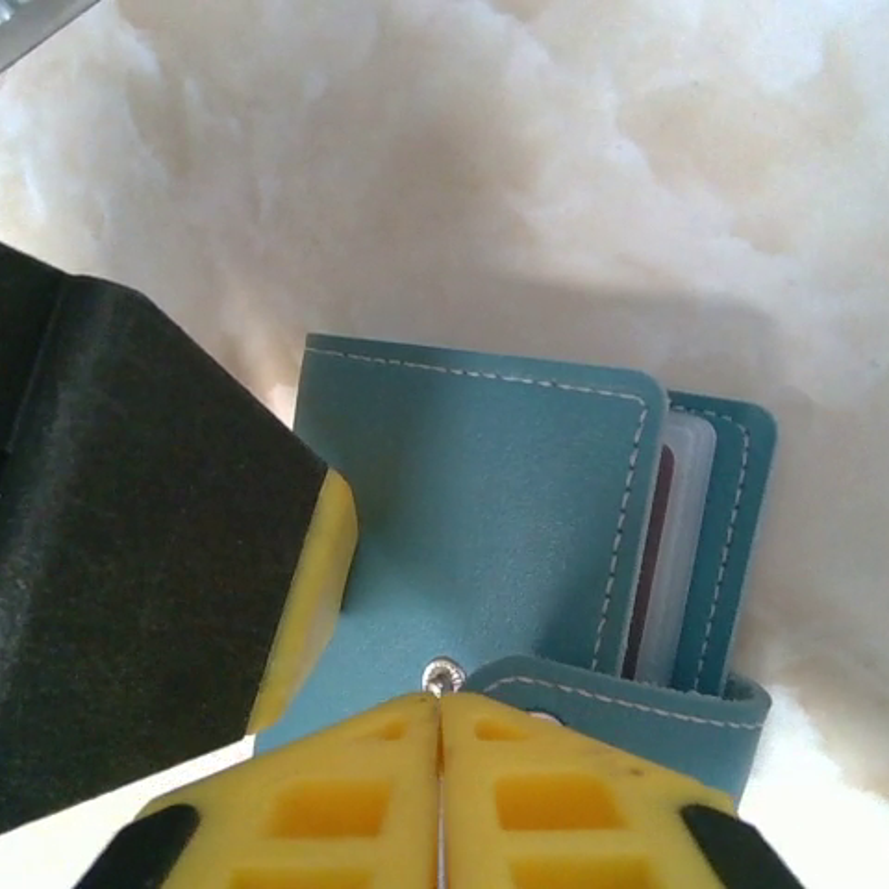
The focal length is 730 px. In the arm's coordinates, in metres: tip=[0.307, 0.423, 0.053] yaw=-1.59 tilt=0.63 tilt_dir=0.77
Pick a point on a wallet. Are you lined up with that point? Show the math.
Wallet: at (534, 523)
Where the gripper would land if lowered straight down: (487, 692)
Gap right in the image ≈ 0.007 m
Gap up in the image ≈ 0.025 m
Image right, in the arm's axes = (cos(yaw), sin(yaw)) = (cos(-1.59), sin(-1.59)) = (-0.019, -1.000)
Image up, in the arm's axes = (-sin(yaw), cos(yaw)) = (1.000, -0.019)
Move = gap right × image right + gap up × image up = 0.007 × (-0.019, -1.000) + 0.025 × (1.000, -0.019) = (0.025, -0.007) m
Goal = tip + move = (0.307, 0.423) + (0.025, -0.007) = (0.332, 0.416) m
Length of the move = √(0.025² + (-0.007)²) = 0.026 m
Lined up (within 0.02 m)? 0.026 ≥ 0.02, so no
